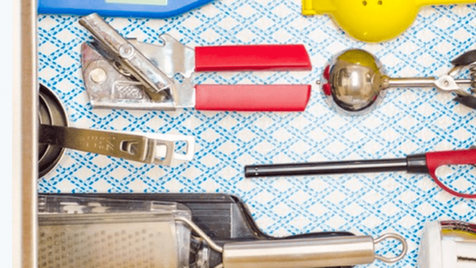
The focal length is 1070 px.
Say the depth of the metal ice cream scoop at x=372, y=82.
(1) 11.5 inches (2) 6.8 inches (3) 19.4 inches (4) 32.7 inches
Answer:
(4)
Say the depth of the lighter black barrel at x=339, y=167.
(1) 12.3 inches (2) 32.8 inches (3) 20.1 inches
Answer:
(2)
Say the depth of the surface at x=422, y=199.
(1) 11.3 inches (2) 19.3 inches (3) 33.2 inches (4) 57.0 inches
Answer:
(3)
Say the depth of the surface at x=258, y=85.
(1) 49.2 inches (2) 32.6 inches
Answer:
(2)
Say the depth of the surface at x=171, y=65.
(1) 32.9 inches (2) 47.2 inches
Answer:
(1)
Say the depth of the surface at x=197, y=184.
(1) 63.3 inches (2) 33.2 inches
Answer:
(2)
